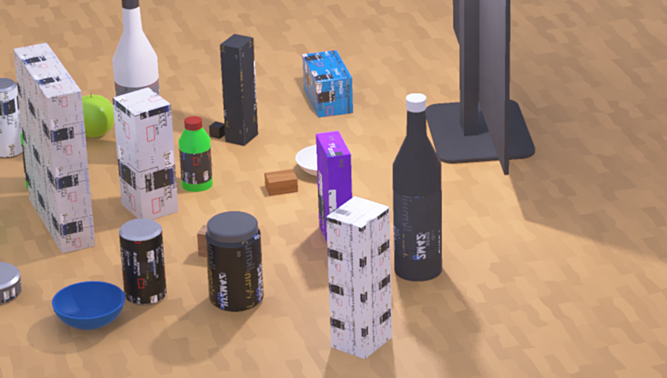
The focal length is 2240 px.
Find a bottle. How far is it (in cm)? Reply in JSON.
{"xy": [417, 200], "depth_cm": 344.3}
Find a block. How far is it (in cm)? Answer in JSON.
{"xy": [281, 182], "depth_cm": 376.5}
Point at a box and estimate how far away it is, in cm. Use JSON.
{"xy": [239, 89], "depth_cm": 388.4}
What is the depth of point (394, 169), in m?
3.444
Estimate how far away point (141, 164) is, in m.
3.655
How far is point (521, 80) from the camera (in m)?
4.135
